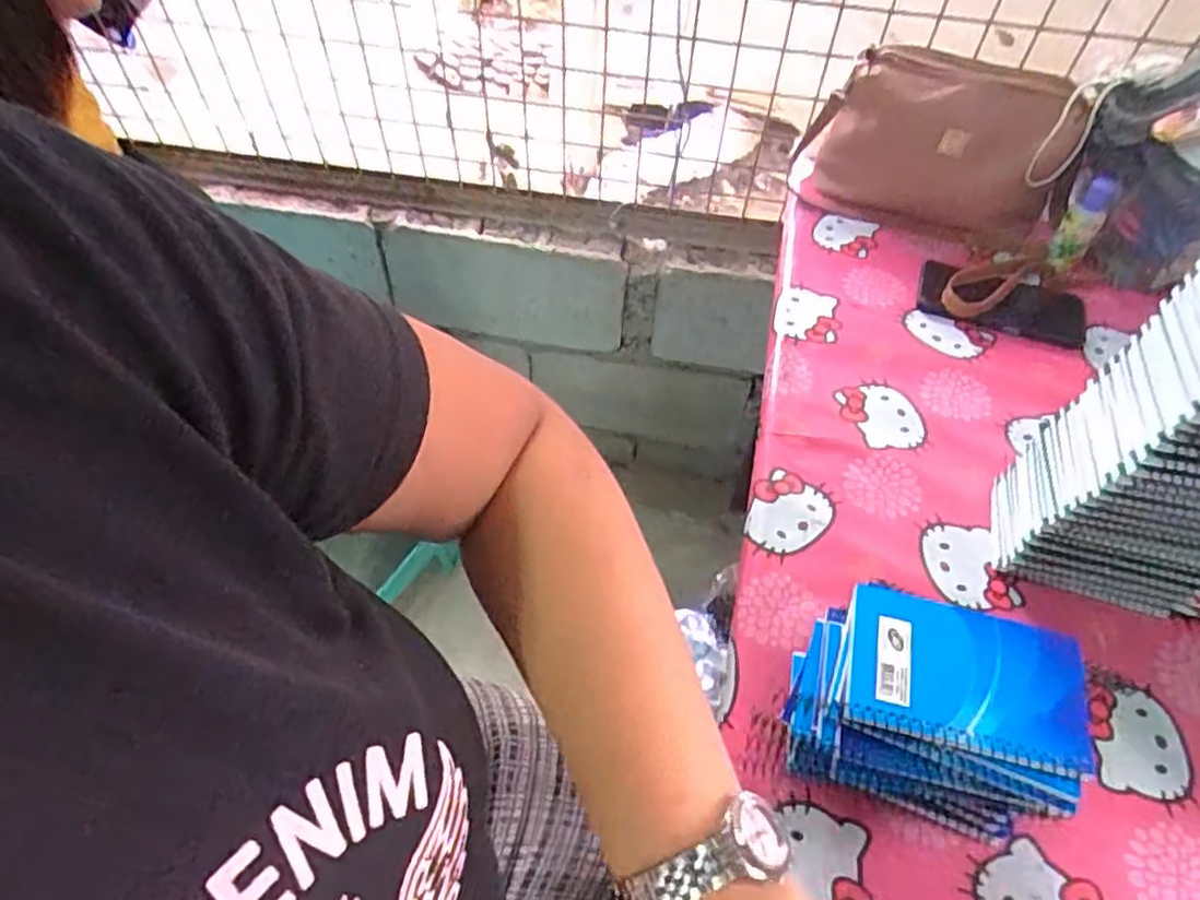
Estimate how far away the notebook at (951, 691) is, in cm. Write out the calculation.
Edges: (846, 647), (1088, 712)
Physical size: about 14.7 cm
Size in pixels = sqrt((1088 - 846)^2 + (712 - 647)^2) = 251 px
Focal length: about 720 px
Depth = focal length * physical size / size in pixels = 720 * 14.7 / 251 = 42.2 cm
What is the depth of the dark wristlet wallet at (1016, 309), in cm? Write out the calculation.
Edges: (918, 285), (1086, 326)
Physical size: about 18.4 cm
Size in pixels = sqrt((1086 - 918)^2 + (326 - 285)^2) = 173 px
Depth = focal length * physical size / size in pixels = 720 * 18.4 / 173 = 76.6 cm
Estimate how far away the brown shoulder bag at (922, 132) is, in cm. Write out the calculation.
Edges: (818, 118), (1064, 170)
Physical size: about 28.2 cm
Size in pixels = sqrt((1064 - 818)^2 + (170 - 118)^2) = 251 px
Depth = focal length * physical size / size in pixels = 720 * 28.2 / 251 = 80.9 cm
